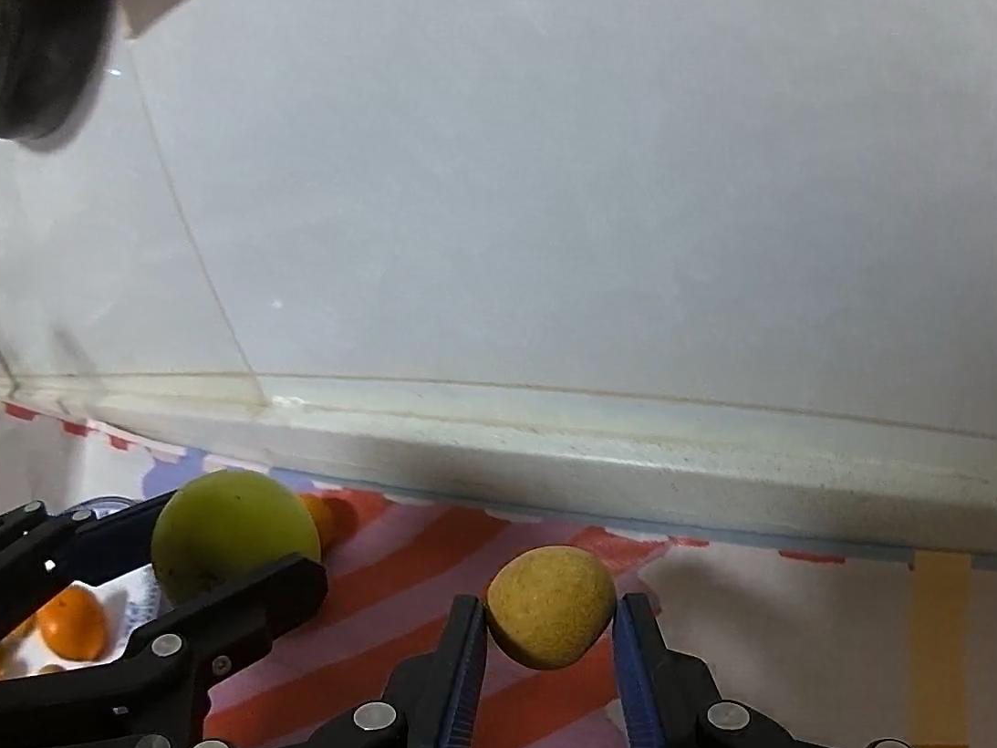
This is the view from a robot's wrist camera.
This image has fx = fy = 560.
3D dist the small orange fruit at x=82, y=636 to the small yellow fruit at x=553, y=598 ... 252 mm
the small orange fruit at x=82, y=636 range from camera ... 195 mm
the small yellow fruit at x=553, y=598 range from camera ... 113 mm
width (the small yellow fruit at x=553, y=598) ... 25 mm
